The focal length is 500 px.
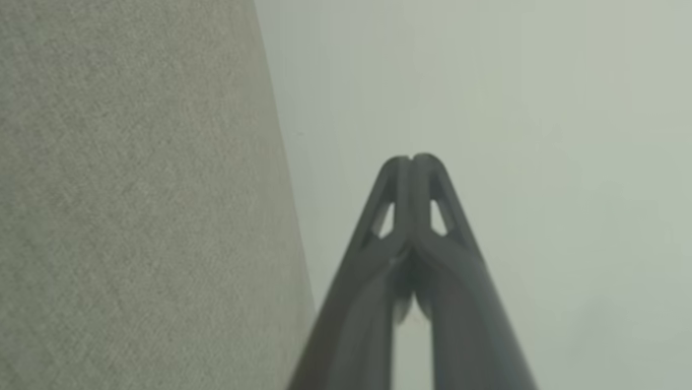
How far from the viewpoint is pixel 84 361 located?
0.732 ft

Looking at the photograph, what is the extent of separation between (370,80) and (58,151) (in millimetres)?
504

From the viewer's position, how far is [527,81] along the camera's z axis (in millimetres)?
637

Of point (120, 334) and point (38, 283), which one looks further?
point (120, 334)

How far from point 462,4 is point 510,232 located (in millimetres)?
403

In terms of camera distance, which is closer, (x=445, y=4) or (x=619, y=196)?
(x=445, y=4)

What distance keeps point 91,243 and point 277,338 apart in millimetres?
255

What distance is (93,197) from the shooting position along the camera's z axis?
0.723 feet

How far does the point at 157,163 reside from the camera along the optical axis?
26.4 cm

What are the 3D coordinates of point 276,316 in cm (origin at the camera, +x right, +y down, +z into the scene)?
(-5.7, 10.1, 45.1)

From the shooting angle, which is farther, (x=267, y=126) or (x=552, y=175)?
(x=552, y=175)

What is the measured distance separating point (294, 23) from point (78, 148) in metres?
0.462

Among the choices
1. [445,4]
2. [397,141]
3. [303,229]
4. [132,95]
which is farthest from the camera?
[303,229]

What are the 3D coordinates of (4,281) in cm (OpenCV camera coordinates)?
(-11.0, 2.7, 18.4)

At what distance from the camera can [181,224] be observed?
288 mm

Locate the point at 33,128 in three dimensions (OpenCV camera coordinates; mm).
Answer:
(-108, -24, 189)

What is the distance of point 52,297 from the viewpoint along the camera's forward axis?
0.204m

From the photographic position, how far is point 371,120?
706 millimetres

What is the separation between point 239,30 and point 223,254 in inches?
6.32

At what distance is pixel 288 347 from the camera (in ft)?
1.577

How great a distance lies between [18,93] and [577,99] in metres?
0.639

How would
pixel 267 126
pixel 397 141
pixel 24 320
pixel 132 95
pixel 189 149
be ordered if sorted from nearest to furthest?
pixel 24 320
pixel 132 95
pixel 189 149
pixel 267 126
pixel 397 141

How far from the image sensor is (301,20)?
2.045 ft
